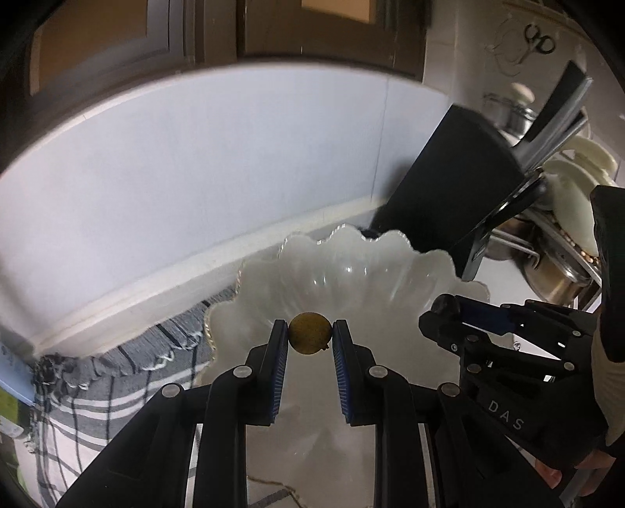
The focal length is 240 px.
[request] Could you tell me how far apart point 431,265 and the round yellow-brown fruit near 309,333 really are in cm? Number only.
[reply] 20
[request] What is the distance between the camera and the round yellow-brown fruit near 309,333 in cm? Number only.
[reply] 11
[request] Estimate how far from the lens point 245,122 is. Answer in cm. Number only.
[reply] 19
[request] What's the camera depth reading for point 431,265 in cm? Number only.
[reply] 25
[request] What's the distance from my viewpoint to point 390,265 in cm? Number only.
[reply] 27
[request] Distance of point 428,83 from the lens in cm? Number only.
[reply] 33
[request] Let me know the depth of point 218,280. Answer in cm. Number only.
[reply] 27
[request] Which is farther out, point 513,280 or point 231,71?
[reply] point 513,280
